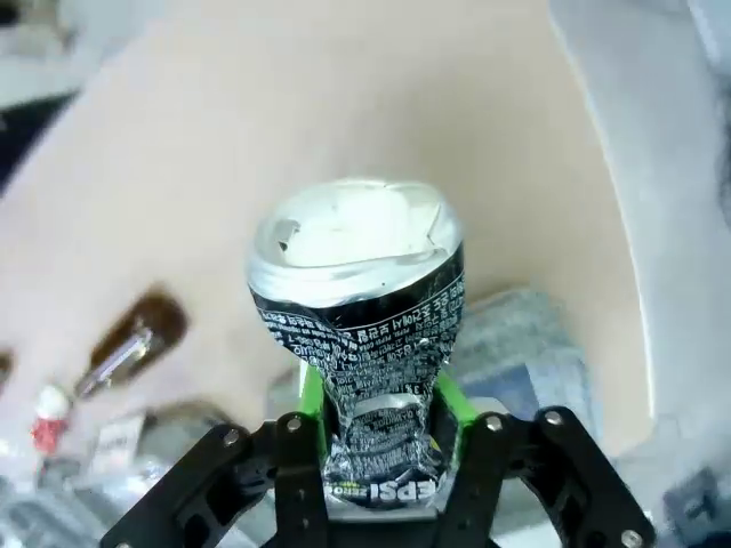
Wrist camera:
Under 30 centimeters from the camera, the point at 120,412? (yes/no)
no
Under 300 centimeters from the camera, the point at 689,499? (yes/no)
yes
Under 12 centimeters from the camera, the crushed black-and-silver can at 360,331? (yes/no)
yes
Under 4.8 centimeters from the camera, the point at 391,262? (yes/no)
no
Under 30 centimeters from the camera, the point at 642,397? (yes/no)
no
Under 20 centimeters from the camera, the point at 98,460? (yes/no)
no
